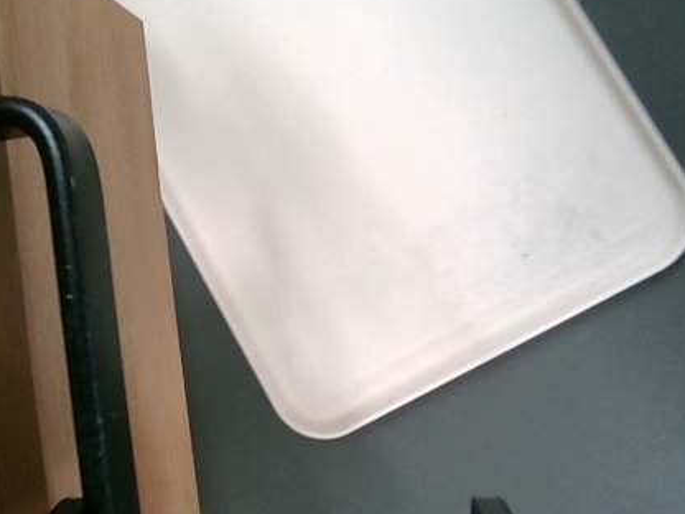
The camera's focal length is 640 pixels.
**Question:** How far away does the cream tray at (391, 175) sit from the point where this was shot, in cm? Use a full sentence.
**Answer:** The depth of the cream tray at (391, 175) is 39.1 centimetres.

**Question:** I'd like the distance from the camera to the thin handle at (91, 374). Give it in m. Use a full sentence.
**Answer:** The camera sees the thin handle at (91, 374) at a depth of 0.132 metres.

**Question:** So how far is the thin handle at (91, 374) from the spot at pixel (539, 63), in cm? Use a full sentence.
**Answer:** The thin handle at (91, 374) and the spot at pixel (539, 63) are 32.3 centimetres apart.

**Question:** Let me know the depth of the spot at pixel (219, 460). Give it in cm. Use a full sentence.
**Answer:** From the lens, the spot at pixel (219, 460) is about 41.6 centimetres away.

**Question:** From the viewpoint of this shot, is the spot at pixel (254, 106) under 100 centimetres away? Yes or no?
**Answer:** yes

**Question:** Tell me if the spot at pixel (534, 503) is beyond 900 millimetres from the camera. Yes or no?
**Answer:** no

